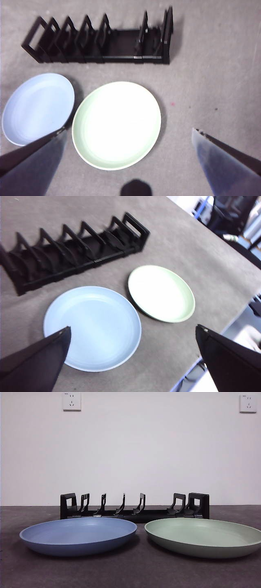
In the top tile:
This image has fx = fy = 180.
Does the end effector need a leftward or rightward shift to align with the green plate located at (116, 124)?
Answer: left
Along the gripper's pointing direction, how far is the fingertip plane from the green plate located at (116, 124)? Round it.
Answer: 10 in
